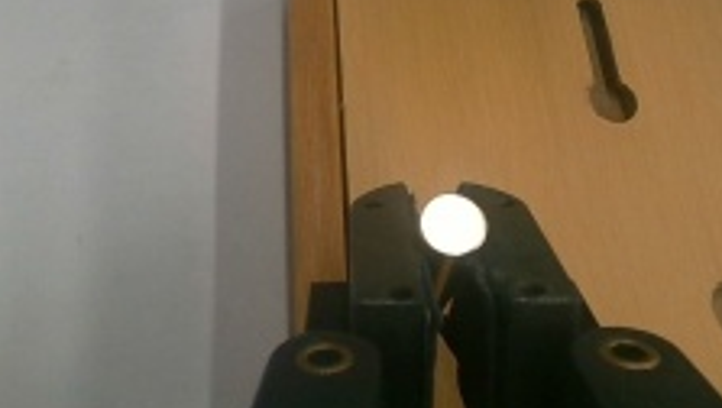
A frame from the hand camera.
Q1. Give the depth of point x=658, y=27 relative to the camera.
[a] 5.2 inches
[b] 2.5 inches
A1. [a] 5.2 inches

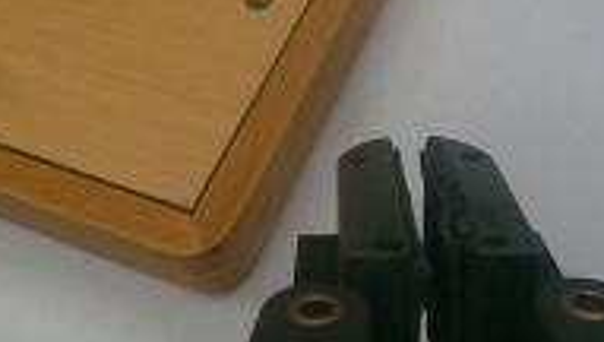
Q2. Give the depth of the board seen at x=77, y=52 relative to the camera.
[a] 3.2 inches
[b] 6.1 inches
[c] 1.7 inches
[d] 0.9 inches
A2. [b] 6.1 inches

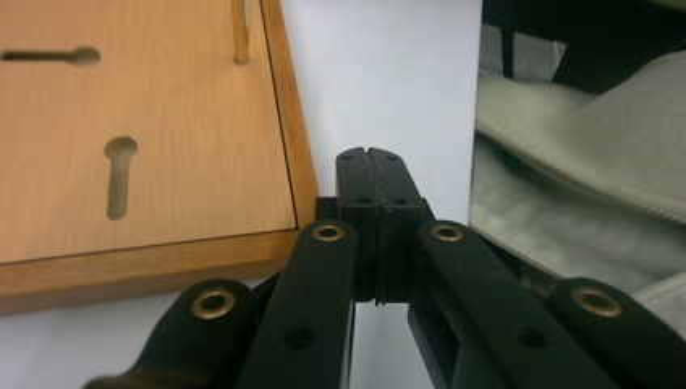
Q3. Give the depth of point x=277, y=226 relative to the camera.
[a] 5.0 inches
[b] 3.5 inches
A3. [a] 5.0 inches

